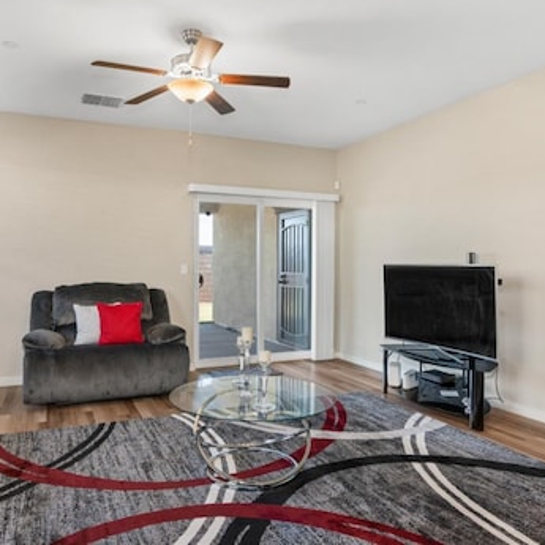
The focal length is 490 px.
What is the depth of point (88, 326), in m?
4.656
